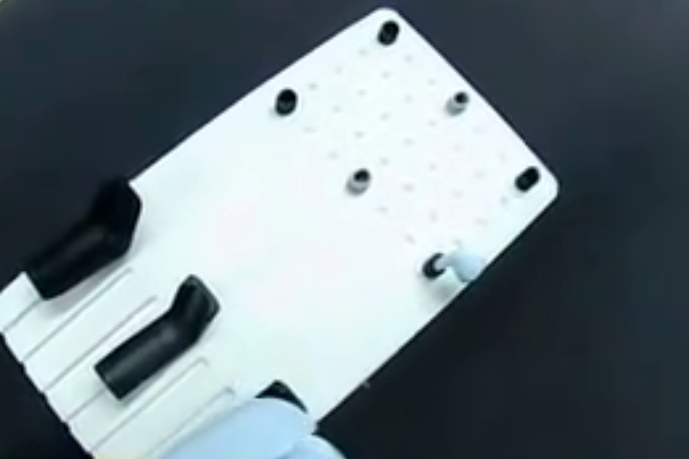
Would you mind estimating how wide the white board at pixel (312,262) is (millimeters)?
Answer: about 159 millimeters
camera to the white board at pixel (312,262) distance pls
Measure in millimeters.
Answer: about 287 millimeters
